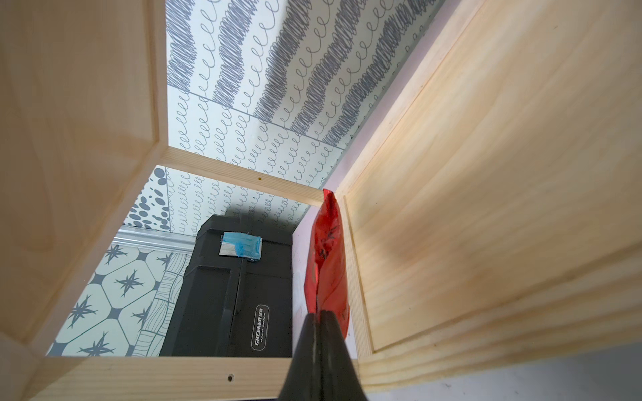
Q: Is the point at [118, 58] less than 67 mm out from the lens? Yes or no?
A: no
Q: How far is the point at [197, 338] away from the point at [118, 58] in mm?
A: roughly 313 mm
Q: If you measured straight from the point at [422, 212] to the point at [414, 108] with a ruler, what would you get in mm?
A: roughly 83 mm
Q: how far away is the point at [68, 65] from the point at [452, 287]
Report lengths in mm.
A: roughly 199 mm
